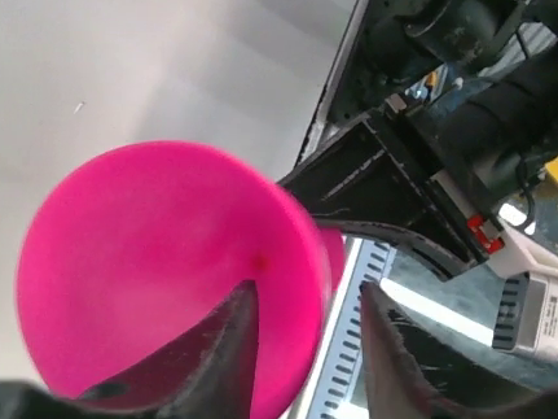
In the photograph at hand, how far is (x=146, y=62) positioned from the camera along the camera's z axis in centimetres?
41.9

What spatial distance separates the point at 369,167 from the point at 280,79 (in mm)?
227

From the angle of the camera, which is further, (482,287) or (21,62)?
(482,287)

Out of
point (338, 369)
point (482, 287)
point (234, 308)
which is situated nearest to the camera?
point (234, 308)

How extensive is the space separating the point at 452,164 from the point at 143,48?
28.0 cm

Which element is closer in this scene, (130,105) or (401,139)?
(401,139)

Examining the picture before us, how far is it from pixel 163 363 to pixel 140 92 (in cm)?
35.9

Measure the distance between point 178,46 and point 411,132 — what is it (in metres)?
0.25

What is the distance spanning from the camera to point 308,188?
11.13 inches

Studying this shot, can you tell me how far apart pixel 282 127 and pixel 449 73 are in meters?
0.23

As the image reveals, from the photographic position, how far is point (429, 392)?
0.07 m

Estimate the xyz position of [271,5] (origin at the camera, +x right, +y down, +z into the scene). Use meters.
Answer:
(-0.007, -0.190, 0.480)

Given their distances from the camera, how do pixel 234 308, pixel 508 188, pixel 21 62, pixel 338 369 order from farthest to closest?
pixel 338 369 > pixel 21 62 > pixel 508 188 > pixel 234 308

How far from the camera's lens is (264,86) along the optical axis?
465 mm

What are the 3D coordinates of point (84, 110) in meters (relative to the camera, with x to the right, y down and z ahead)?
(-0.145, -0.074, 0.392)

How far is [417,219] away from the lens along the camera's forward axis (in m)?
0.26

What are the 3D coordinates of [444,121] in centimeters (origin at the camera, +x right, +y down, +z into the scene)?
(9.2, -4.9, 27.6)

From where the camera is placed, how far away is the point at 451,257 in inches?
9.89

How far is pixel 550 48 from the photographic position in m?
0.28

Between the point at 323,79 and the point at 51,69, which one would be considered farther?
the point at 323,79

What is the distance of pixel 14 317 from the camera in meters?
0.35

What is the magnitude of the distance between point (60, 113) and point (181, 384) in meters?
0.35

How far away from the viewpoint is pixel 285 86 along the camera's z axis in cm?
47.4
